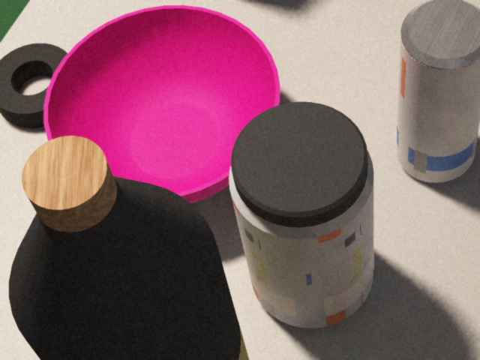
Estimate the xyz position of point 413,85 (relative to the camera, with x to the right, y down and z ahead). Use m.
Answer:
(0.104, -0.056, 0.605)

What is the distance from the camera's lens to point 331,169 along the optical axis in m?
0.532

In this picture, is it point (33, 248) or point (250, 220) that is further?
point (250, 220)

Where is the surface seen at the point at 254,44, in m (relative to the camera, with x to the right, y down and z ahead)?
(0.010, -0.094, 0.700)

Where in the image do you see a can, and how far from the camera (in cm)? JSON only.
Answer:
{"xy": [439, 90], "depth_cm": 59.5}

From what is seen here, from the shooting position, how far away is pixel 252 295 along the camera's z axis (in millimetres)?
659

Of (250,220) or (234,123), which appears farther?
(234,123)

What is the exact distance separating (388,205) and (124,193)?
34.2cm

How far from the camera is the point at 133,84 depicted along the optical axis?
29.26 inches

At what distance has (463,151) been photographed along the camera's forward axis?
0.657 metres

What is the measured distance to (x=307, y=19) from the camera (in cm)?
77.5

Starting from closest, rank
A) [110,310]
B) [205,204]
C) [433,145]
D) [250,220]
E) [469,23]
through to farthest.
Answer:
[110,310] < [250,220] < [469,23] < [433,145] < [205,204]

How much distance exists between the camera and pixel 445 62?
1.890 ft

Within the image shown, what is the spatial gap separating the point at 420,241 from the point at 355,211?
14.2 cm

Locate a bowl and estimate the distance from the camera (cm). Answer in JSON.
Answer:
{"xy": [164, 95], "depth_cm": 74.5}

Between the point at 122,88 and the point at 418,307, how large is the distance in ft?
0.874

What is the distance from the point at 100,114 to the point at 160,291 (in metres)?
0.365

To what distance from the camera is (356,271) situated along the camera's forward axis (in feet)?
1.951

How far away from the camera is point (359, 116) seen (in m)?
0.723
